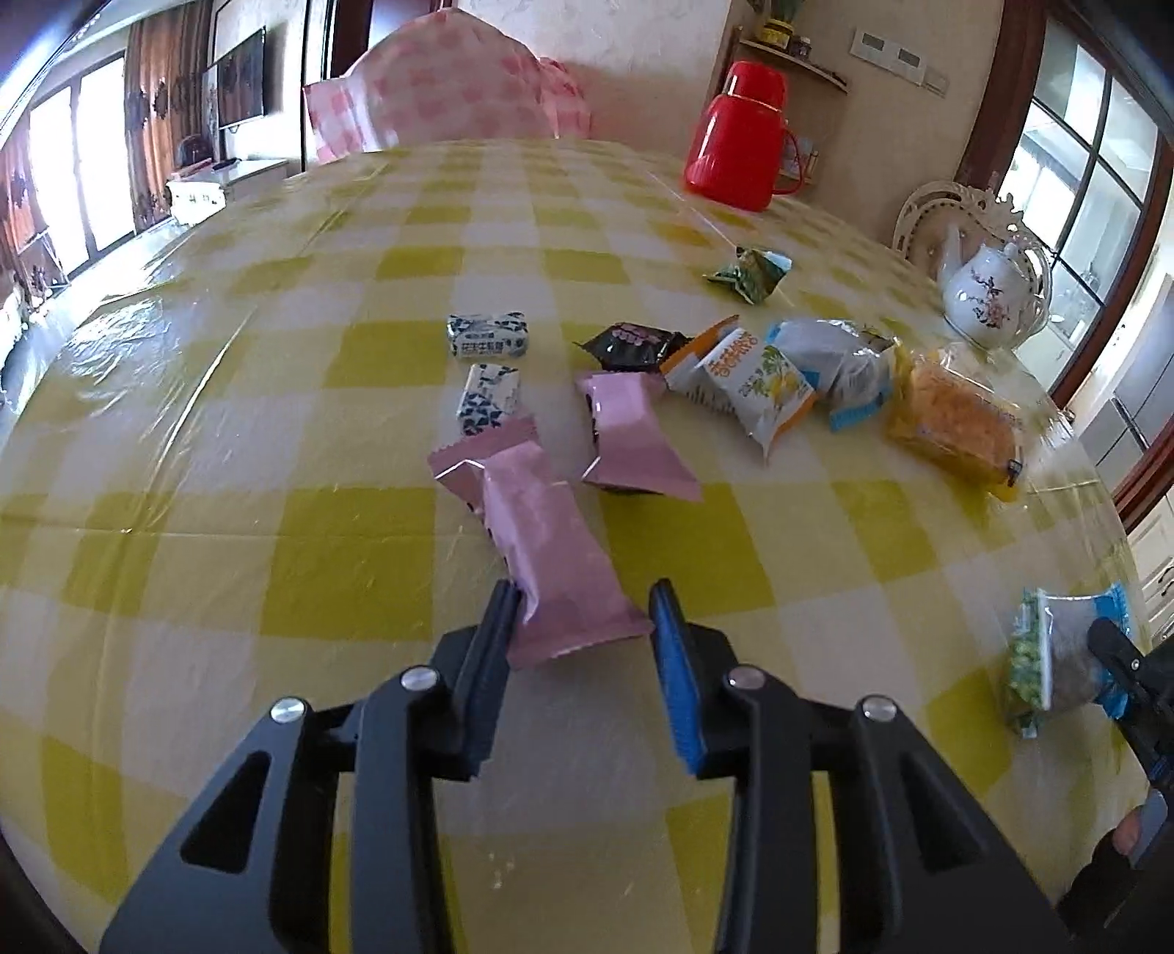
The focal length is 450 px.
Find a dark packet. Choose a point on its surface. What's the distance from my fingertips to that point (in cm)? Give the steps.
Where the fingertips would meet: at (584, 600), depth ≈ 13.1 cm
Dark packet: at (625, 346), depth ≈ 19.7 cm
Forward = object depth - fingertip depth = 19.7 - 13.1 = 6.6 cm
Right of the fingertips ≈ 1.8 cm
Down from the fingertips ≈ -9.6 cm
Straight-line distance = sqrt(forward^2 + right^2 + down^2) = sqrt(6.6^2 + 1.8^2 + (-9.6)^2) = 11.8 cm
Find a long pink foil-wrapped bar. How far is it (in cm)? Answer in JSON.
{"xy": [577, 604], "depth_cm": 11.0}
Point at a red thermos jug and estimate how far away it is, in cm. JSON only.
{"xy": [735, 157], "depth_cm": 48.2}
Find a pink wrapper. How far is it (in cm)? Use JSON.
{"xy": [637, 459], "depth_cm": 14.1}
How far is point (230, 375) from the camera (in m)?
0.17
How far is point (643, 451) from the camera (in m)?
0.14
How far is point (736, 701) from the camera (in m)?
0.07
